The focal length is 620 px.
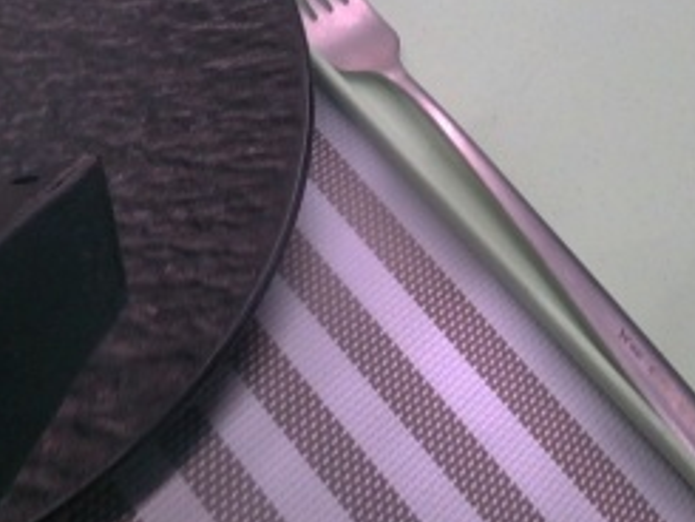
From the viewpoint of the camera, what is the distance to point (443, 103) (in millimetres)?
176

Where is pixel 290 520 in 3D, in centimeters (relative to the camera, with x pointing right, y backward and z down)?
(-1.2, -14.0, 5.8)

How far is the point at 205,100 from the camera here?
154 mm

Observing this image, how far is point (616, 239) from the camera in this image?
0.551 feet

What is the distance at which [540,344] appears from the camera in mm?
159

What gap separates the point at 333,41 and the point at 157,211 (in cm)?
7.3

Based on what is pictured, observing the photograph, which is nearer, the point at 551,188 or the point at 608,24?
the point at 551,188

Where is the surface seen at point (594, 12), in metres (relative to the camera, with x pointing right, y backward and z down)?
(0.081, -0.193, -0.082)

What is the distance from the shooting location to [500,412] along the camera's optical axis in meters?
0.152

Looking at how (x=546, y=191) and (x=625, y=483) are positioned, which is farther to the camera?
(x=546, y=191)

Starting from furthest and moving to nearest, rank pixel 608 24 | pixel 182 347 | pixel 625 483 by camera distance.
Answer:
pixel 608 24
pixel 625 483
pixel 182 347

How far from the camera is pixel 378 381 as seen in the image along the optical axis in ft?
0.498

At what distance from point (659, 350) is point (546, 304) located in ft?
0.110

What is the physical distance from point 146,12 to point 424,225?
9.3cm

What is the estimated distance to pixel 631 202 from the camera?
172mm

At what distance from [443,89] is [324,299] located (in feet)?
0.237

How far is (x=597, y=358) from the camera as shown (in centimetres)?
15.3

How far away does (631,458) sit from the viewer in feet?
0.498

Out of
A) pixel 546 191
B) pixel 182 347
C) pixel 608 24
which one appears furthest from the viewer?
pixel 608 24

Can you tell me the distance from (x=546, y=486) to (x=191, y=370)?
0.290 ft

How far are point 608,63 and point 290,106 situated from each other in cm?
10.7

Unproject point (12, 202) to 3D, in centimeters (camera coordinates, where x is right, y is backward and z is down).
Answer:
(-3.9, -7.4, -0.7)

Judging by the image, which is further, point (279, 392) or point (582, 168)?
point (582, 168)
